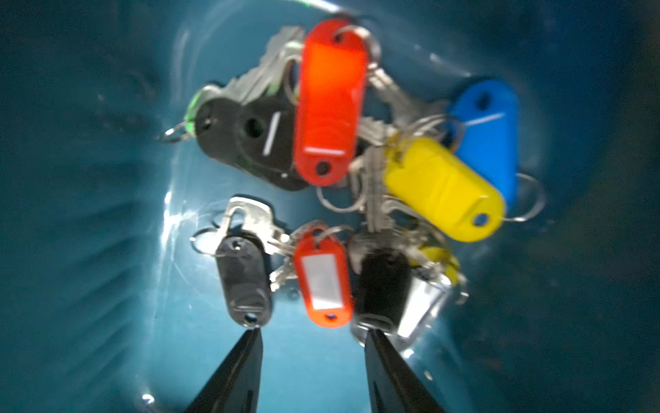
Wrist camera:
In a mirror-image copy of this picture, where would the black-tagged key at (241, 264) be relative to the yellow-tagged key at (434, 182): right or left? -> right
If the black-tagged key at (241, 264) is to end up where the yellow-tagged key at (434, 182) is now, must it go right or left in the camera view? -> right
If a cord tied at the lens exactly reached the red fob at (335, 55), would it be too short for the black-tagged key at (241, 264)? -> yes
